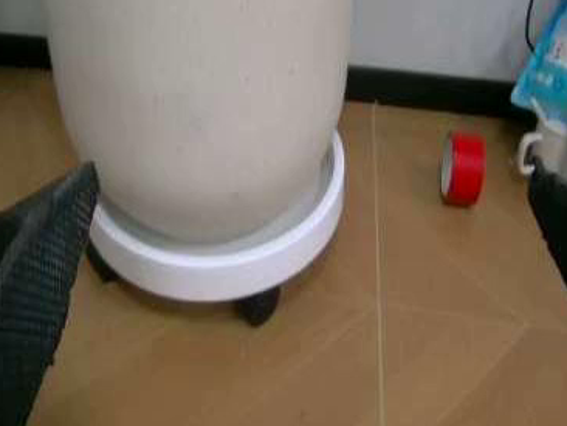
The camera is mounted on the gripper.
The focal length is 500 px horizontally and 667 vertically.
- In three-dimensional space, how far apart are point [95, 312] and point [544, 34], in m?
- Approx. 0.832 metres
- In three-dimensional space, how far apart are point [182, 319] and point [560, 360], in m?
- Approx. 0.512 metres
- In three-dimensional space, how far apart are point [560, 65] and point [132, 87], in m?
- Approx. 0.723 metres
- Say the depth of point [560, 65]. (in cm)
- Approx. 85.9 centimetres
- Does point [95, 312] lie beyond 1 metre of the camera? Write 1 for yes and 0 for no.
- 0
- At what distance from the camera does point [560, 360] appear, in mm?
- Approx. 692 millimetres
